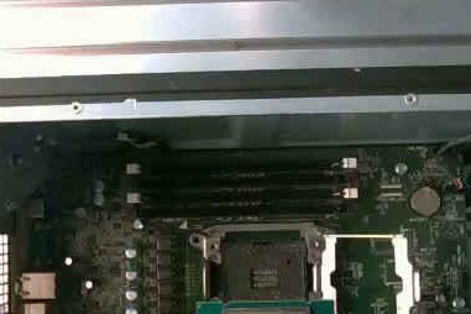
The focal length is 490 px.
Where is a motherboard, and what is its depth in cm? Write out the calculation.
Location: (142, 234)
Opposite edges: (21, 284), (466, 284)
Apparent size = 466 - 21 = 445 px
Physical size ≈ 29.9 cm
Distance = focal length * physical size / apparent size = 490 * 29.9 / 445 = 32.9 cm
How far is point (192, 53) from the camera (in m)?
0.381
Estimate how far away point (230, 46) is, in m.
0.381
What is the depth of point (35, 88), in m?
0.204
